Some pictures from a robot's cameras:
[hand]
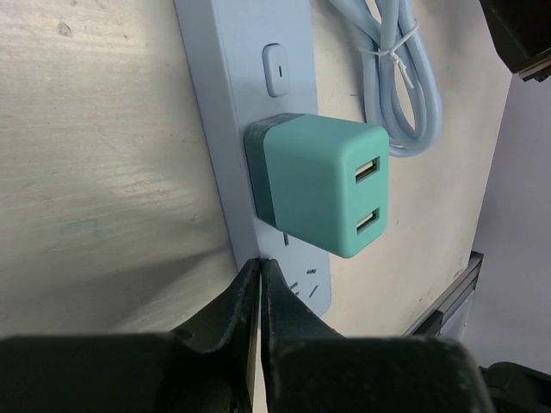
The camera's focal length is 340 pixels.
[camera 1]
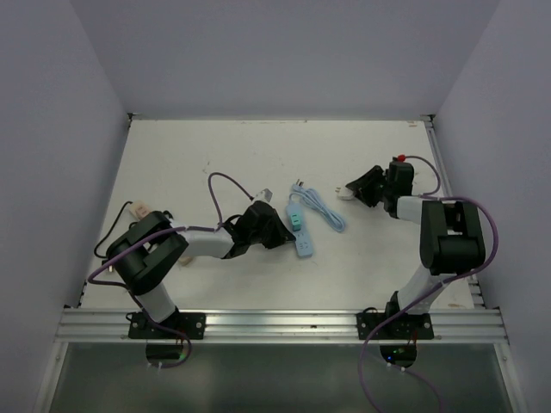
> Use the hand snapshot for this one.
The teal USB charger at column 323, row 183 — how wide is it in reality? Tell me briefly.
Best guess: 0.049 m.
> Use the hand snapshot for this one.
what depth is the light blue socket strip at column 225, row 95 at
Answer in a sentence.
It's roughly 0.116 m from the lens.
